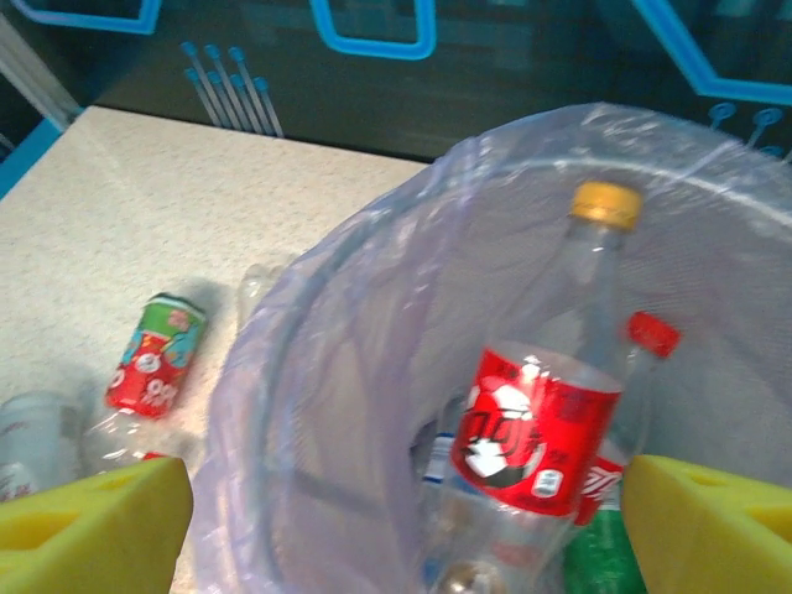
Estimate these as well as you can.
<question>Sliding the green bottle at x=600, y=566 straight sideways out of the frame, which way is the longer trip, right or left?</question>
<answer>left</answer>
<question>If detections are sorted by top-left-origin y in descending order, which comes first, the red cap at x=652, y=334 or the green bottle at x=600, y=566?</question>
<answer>the green bottle</answer>
